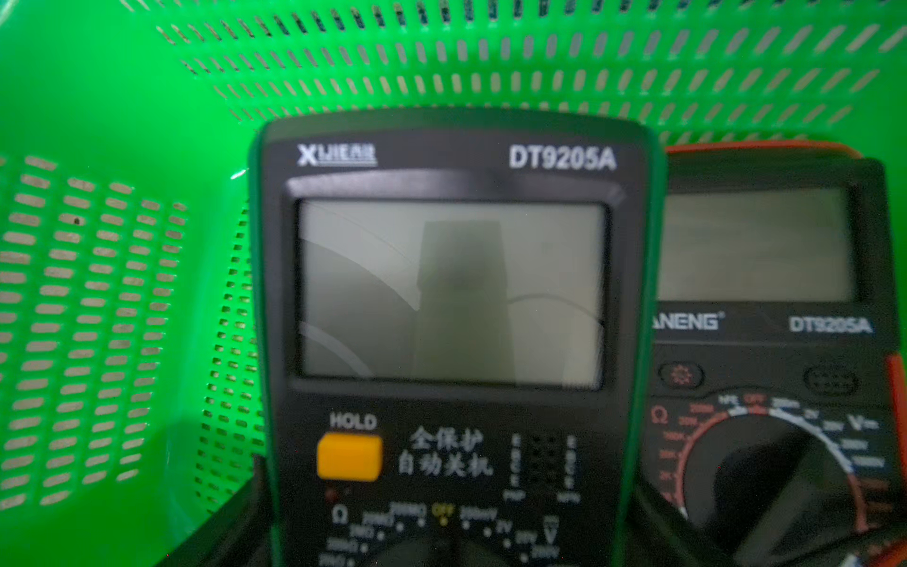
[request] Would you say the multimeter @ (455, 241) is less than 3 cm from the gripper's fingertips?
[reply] nope
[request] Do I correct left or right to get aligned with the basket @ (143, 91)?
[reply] left
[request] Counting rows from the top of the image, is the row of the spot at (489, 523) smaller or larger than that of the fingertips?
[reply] larger
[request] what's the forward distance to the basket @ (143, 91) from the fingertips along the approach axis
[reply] 9.4 cm
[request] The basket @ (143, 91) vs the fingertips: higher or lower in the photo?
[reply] higher
